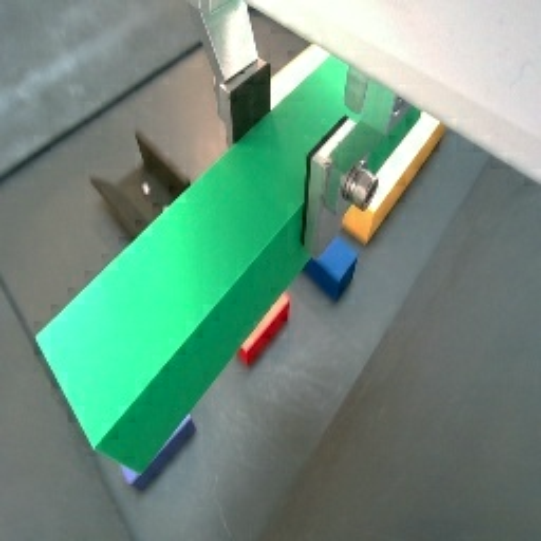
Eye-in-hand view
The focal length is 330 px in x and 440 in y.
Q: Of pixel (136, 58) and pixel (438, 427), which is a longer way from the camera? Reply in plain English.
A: Of pixel (136, 58) and pixel (438, 427), the one sitting further away is pixel (136, 58).
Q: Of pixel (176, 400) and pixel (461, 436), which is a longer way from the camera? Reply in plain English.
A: Of pixel (176, 400) and pixel (461, 436), the one sitting further away is pixel (461, 436).
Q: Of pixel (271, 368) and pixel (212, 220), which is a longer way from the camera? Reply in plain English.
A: Of pixel (271, 368) and pixel (212, 220), the one sitting further away is pixel (271, 368).
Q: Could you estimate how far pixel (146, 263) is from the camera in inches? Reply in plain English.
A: The estimated depth of pixel (146, 263) from the camera is 4.4 inches.
